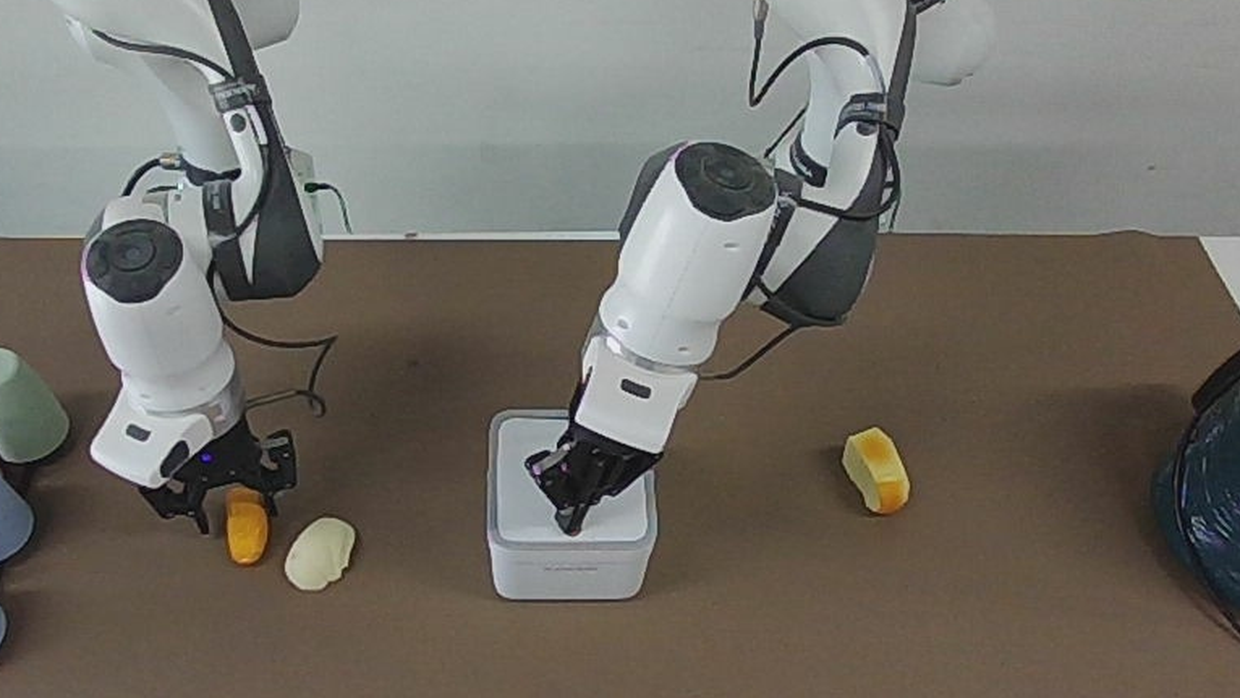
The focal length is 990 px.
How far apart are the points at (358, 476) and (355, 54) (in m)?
1.006
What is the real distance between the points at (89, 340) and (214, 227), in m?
0.439
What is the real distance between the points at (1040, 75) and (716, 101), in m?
0.596
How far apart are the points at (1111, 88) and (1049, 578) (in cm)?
130.3
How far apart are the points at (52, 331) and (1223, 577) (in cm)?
125.3
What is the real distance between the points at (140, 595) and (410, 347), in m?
0.392
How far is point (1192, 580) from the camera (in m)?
0.977
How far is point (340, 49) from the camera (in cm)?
172.4
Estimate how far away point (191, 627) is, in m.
0.928
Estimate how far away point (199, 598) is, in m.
0.948
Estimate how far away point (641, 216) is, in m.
0.657
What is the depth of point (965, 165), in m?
2.000
